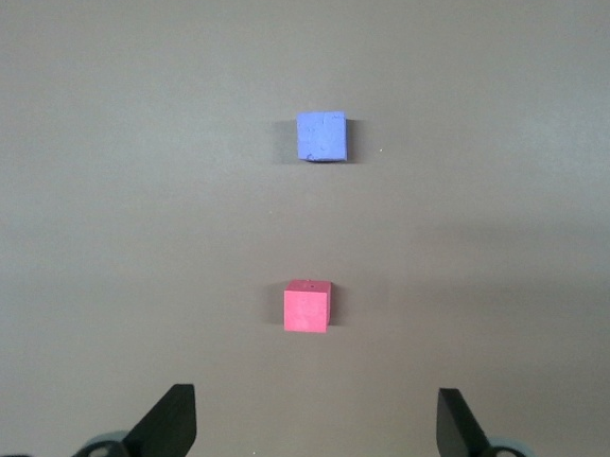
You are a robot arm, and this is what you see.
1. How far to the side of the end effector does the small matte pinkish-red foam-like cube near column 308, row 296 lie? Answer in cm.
left: 3.8 cm
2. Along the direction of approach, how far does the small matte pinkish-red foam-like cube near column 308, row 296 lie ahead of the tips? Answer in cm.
40.5 cm
